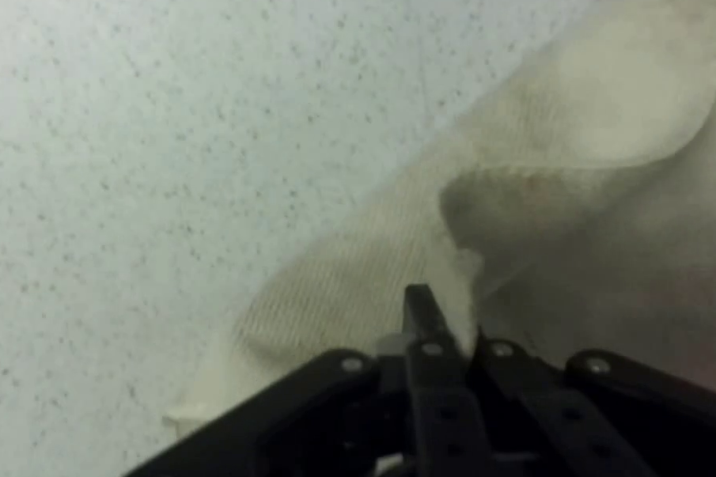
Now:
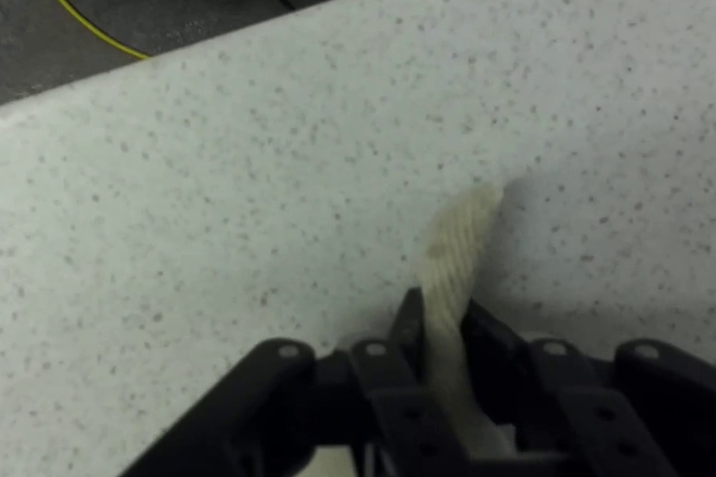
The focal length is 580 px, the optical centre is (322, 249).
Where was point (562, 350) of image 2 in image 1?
on the gripper
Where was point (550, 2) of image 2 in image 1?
out of view
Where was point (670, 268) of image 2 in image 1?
out of view
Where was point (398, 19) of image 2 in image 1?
out of view
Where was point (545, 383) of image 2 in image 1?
on the gripper
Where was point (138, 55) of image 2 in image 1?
out of view
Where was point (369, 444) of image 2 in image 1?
on the gripper
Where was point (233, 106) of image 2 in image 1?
out of view
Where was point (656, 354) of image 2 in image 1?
on the gripper
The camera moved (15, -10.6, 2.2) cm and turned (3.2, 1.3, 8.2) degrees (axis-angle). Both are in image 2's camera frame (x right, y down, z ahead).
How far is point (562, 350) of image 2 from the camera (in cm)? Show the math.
Match in image 1: it moves with the camera, so can't triangulate
Depth by eye ≈ 12.5 cm
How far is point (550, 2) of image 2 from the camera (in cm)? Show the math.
Match in image 1: out of view, so can't triangulate
Depth by eye ≈ 15.6 cm
